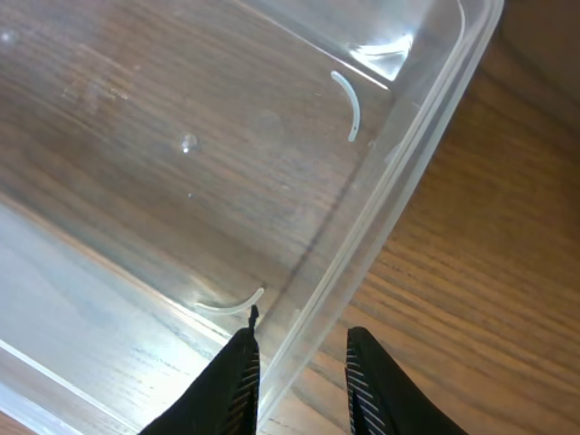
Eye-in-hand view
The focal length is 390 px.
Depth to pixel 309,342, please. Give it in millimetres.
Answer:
209
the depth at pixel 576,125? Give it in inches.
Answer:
7.8
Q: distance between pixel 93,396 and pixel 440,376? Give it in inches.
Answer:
7.4
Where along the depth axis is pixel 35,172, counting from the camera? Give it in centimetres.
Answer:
22.2
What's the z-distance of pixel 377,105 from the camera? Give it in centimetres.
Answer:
20.7
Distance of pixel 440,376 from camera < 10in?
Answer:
Yes
